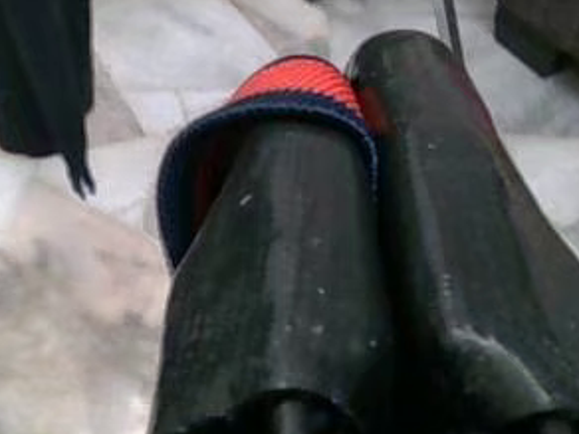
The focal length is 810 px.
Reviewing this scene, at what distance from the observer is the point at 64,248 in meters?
1.004

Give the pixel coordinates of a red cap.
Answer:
(288, 88)

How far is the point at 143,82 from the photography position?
1.203 meters

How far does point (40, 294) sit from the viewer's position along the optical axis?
961 mm

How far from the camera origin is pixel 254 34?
4.251ft

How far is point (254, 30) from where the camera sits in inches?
51.31

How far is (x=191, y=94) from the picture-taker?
3.922 ft

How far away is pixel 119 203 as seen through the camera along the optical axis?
1056 mm

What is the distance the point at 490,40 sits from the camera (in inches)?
52.62
